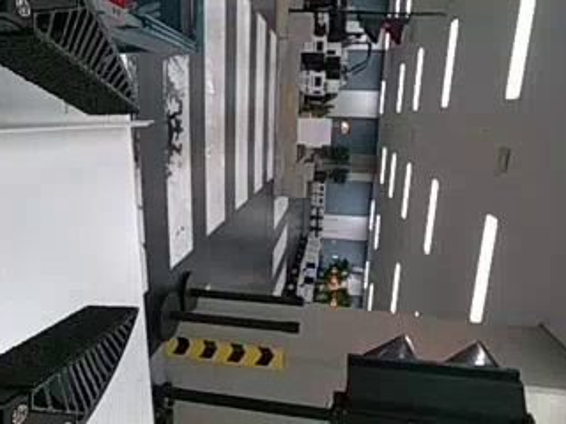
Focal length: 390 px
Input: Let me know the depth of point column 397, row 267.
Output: 8.710 m
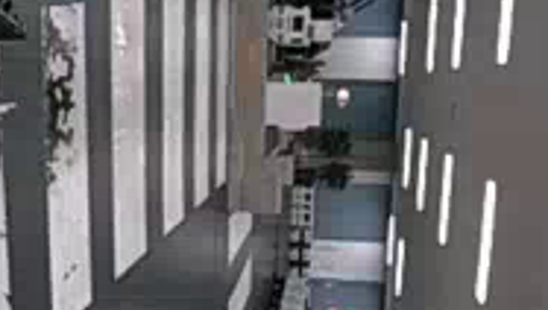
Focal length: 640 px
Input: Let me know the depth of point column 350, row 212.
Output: 13.338 m
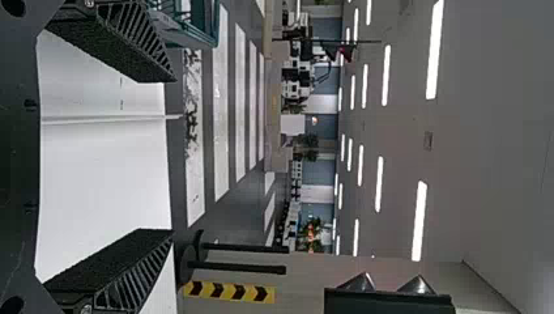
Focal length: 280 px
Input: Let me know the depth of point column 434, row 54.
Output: 3.718 m
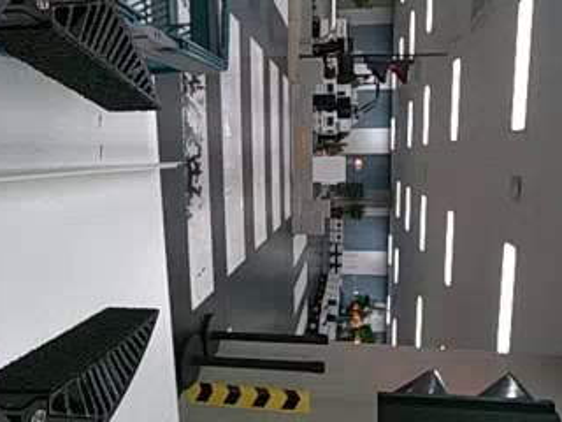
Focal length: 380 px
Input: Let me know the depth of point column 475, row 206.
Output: 4.961 m
